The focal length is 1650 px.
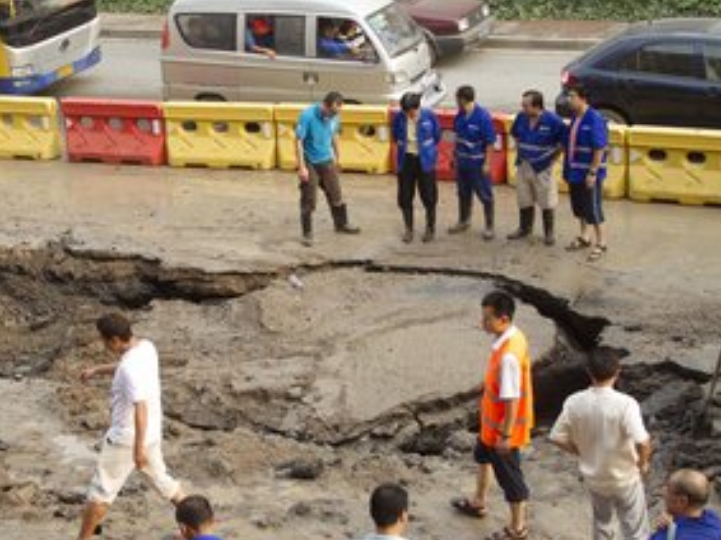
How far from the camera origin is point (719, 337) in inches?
524

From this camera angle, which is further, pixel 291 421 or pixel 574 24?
pixel 574 24

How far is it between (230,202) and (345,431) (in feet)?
17.4

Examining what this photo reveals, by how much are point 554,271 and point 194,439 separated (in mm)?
4087

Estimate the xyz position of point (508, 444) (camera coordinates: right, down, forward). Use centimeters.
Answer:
(86, 102, 988)

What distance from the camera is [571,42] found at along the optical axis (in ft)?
82.3

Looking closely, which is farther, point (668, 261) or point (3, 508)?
point (668, 261)

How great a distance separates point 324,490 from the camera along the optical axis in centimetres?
1119

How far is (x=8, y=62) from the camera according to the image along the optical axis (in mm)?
20646

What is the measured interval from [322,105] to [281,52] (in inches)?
139

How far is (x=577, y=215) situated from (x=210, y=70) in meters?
5.73

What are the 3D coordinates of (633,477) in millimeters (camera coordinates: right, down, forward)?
(1481, 1131, 9245)

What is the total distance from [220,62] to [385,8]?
78.4 inches

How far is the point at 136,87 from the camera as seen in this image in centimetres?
2317

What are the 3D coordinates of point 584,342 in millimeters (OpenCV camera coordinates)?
(1821, 588, 13739)

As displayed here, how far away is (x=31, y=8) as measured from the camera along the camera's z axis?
20.9m

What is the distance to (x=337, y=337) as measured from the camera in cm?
1365

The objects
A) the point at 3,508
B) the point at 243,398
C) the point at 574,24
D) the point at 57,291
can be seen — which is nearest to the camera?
the point at 3,508

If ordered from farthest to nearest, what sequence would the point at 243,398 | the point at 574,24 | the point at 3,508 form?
the point at 574,24 → the point at 243,398 → the point at 3,508

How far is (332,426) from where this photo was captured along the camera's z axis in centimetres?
1229

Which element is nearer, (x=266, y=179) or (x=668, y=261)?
(x=668, y=261)

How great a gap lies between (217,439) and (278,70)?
7.49m

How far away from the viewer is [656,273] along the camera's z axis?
1461 centimetres
